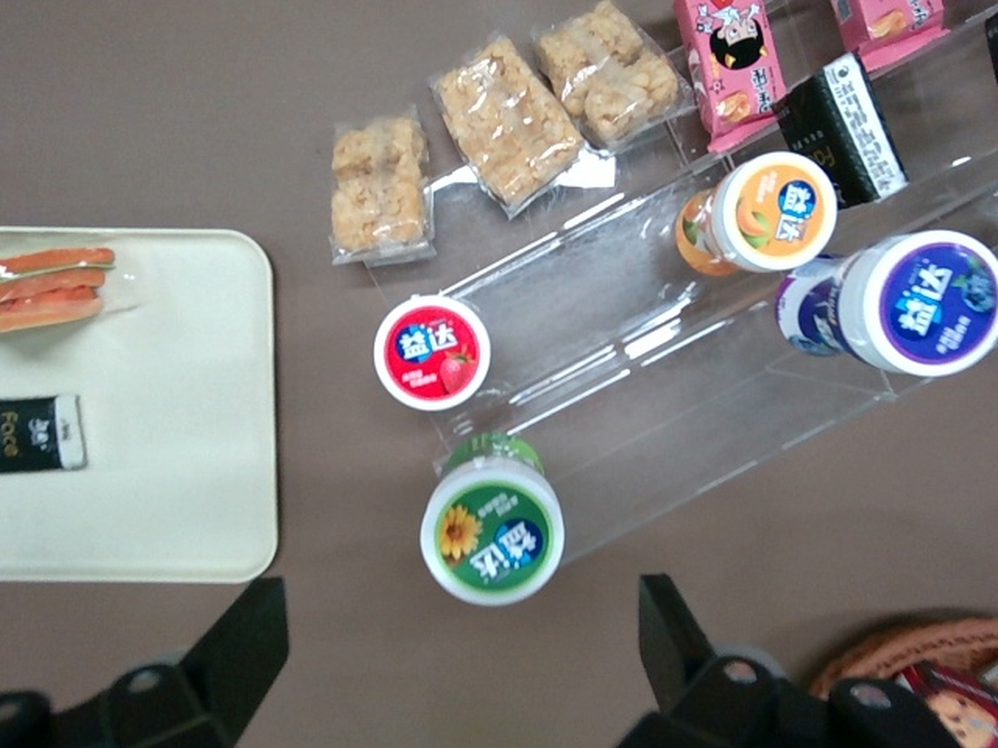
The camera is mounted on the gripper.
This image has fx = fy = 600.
Q: Would a gripper entering from the right border of the photo reach the tray near (172,502) sooner than one entering from the left border?
A: no
Q: Would you need to subtract from the tray near (172,502)'s x-coordinate to reach the centre's x?
A: no
